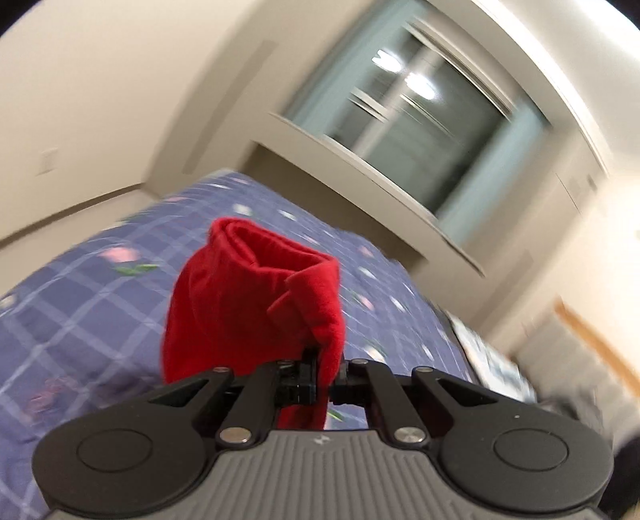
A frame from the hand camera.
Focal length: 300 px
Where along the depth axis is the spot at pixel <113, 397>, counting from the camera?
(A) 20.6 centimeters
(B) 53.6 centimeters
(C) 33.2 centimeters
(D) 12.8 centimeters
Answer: A
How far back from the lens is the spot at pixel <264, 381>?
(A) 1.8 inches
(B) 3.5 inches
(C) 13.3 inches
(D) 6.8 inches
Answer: B
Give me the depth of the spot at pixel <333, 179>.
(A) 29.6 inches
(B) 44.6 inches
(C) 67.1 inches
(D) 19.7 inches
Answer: C
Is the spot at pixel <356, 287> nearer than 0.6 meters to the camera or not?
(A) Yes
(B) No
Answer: B
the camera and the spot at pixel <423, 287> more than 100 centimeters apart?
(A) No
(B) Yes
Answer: B
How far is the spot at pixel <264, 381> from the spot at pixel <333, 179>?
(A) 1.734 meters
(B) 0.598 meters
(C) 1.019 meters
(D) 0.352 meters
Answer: A
